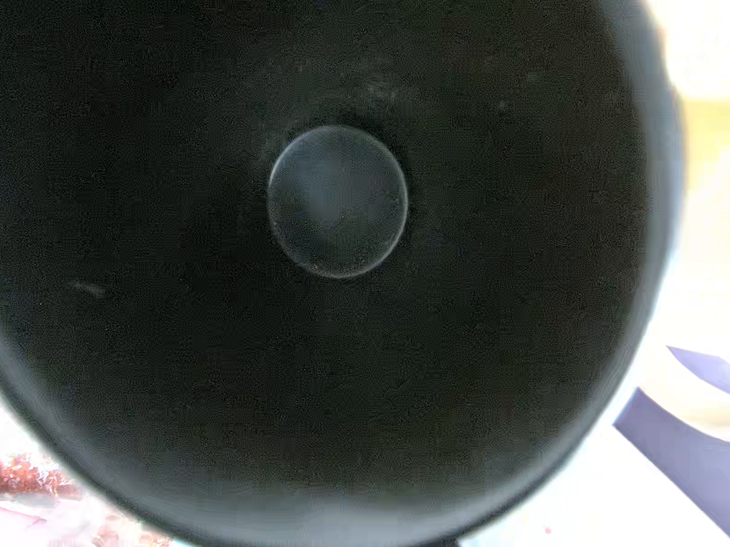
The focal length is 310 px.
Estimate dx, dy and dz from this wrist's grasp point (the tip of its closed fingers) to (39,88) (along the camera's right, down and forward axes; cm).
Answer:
(-4.1, -7.5, -5.3)

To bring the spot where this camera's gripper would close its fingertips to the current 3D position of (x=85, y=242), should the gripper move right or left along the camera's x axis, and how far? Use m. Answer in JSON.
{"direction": "left", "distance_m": 0.043}

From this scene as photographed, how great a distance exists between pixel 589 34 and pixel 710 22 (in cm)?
13.6

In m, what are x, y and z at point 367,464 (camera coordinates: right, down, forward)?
(0.000, 0.034, 0.059)

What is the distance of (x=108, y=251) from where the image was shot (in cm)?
5.4

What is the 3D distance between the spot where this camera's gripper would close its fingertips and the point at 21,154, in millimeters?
96

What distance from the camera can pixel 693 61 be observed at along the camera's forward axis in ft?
0.40

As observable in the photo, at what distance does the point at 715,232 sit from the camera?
0.469 ft

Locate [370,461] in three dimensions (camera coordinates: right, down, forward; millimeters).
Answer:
(1, 34, 59)

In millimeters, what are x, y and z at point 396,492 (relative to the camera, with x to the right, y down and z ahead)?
(5, 36, 54)

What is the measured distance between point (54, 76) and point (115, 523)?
0.25 meters

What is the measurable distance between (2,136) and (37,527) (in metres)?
0.24

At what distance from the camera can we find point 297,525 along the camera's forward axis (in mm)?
47

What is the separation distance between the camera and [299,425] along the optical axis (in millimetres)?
63

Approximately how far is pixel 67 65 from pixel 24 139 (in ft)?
0.04

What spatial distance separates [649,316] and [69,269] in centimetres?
8.9

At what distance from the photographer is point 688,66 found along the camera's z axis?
123 millimetres

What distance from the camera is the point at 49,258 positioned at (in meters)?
0.04

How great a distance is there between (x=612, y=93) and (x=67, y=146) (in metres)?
0.08

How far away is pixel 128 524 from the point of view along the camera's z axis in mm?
189

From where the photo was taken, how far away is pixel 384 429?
2.59 inches
